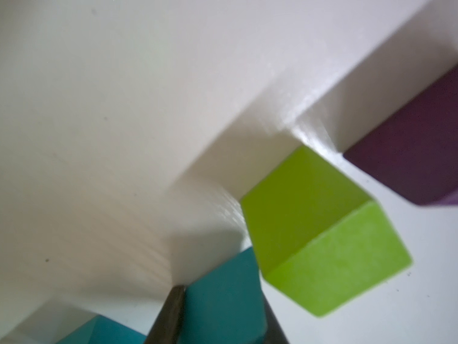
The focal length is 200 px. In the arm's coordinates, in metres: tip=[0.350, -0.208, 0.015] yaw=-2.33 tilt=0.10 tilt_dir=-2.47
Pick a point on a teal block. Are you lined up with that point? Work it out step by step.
Teal block: pixel (223, 315)
Spot straight below the gripper: (216, 289)
Offset right in the picture ~ 0.000 m
Offset up in the picture ~ 0.017 m (measured parallel to the ground, though from here the point appears below the landing spot)
Picture right, in the arm's axes = (cos(yaw), sin(yaw)) = (cos(-2.33), sin(-2.33)) = (-0.688, -0.725)
Picture up, in the arm's axes = (-sin(yaw), cos(yaw)) = (0.725, -0.688)
Move = offset right * picture right + offset up * picture up = 0.000 * (-0.688, -0.725) + 0.017 * (0.725, -0.688) = (0.012, -0.012) m
New position = tip + move = (0.350, -0.208) + (0.012, -0.012) = (0.362, -0.220) m
Length of the move = sqrt(0.012**2 + (-0.012)**2) = 0.017 m
Lined up (within 0.02 m)? 0.017 < 0.02, so yes
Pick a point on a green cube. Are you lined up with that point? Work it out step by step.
Green cube: pixel (326, 234)
Spot straight below the gripper: (216, 289)
Offset right in the picture ~ 0.022 m
Offset up in the picture ~ 0.058 m
Picture right, in the arm's axes = (cos(yaw), sin(yaw)) = (cos(-2.33), sin(-2.33)) = (-0.688, -0.725)
Picture up, in the arm's axes = (-sin(yaw), cos(yaw)) = (0.725, -0.688)
Move = offset right * picture right + offset up * picture up = 0.022 * (-0.688, -0.725) + 0.058 * (0.725, -0.688) = (0.027, -0.056) m
New position = tip + move = (0.350, -0.208) + (0.027, -0.056) = (0.377, -0.264) m
Length of the move = sqrt(0.027**2 + (-0.056)**2) = 0.062 m
Lined up (within 0.02 m)? 0.062 >= 0.02, so no
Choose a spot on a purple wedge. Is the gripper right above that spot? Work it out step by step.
Purple wedge: pixel (442, 133)
Spot straight below the gripper: (216, 289)
Offset right in the picture ~ 0.056 m
Offset up in the picture ~ 0.075 m
Picture right, in the arm's axes = (cos(yaw), sin(yaw)) = (cos(-2.33), sin(-2.33)) = (-0.688, -0.725)
Picture up, in the arm's axes = (-sin(yaw), cos(yaw)) = (0.725, -0.688)
Move = offset right * picture right + offset up * picture up = 0.056 * (-0.688, -0.725) + 0.075 * (0.725, -0.688) = (0.016, -0.092) m
New position = tip + move = (0.350, -0.208) + (0.016, -0.092) = (0.366, -0.300) m
Length of the move = sqrt(0.016**2 + (-0.092)**2) = 0.093 m
Lined up (within 0.02 m)? 0.093 >= 0.02, so no
